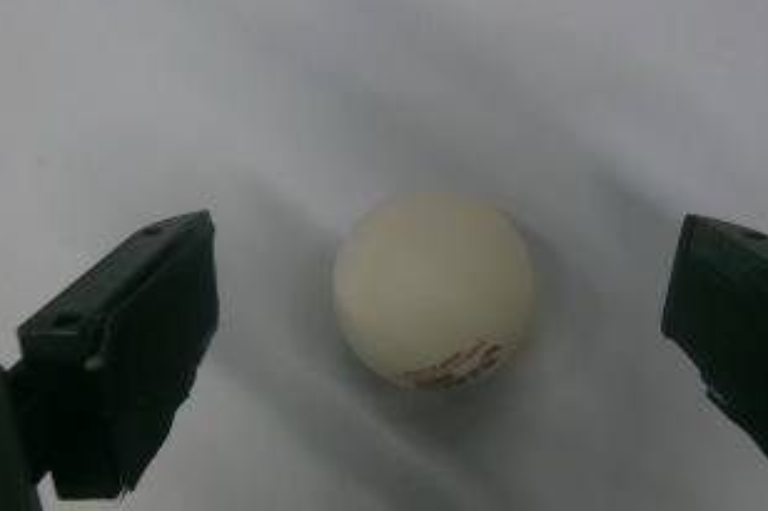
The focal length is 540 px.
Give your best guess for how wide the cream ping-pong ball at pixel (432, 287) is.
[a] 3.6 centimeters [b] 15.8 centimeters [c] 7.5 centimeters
[a]
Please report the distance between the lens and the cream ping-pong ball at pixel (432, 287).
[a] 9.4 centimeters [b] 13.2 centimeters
[a]
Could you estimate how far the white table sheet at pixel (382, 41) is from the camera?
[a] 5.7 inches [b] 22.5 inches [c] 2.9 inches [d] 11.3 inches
[a]
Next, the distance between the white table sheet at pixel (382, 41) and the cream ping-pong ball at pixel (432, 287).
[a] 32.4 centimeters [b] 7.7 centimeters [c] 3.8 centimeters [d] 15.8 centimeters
[b]
